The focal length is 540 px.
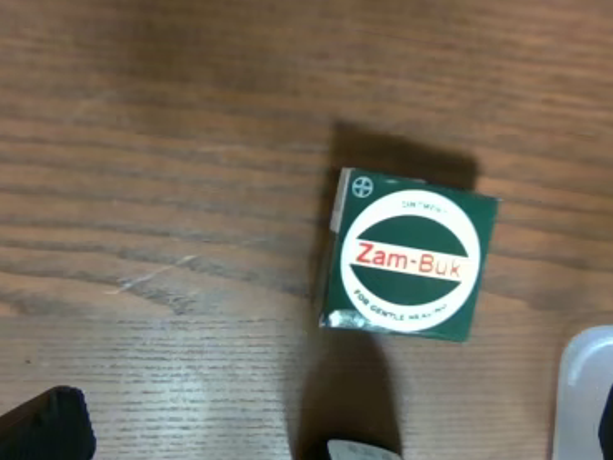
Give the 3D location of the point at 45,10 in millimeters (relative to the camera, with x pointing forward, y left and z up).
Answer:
(205, 98, 82)

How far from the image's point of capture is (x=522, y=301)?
0.807 ft

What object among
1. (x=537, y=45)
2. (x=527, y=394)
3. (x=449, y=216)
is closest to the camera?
(x=449, y=216)

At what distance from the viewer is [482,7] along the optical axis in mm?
222

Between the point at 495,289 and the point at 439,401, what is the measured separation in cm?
5.8

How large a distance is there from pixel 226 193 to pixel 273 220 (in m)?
0.02

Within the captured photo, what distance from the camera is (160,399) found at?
0.23m

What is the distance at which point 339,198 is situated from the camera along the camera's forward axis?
0.685 ft

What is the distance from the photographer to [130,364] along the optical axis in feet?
0.76

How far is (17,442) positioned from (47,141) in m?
0.16

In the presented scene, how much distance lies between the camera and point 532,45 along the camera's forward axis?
0.23 metres

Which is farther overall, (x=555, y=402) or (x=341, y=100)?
(x=555, y=402)

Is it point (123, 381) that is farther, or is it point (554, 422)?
point (554, 422)

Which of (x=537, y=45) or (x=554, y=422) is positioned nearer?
(x=537, y=45)

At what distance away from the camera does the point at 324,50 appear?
218 mm

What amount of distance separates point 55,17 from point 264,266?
0.410ft

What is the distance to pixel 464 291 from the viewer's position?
212 mm

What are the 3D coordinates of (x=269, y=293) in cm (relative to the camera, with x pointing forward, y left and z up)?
(23.2, 1.5, -2.7)

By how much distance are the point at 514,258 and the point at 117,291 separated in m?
0.17

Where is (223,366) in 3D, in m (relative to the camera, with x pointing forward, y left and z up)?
(0.235, 0.035, -0.058)

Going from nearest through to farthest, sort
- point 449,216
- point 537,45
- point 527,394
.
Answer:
point 449,216, point 537,45, point 527,394

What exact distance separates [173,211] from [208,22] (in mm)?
76

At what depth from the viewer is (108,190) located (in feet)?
0.71
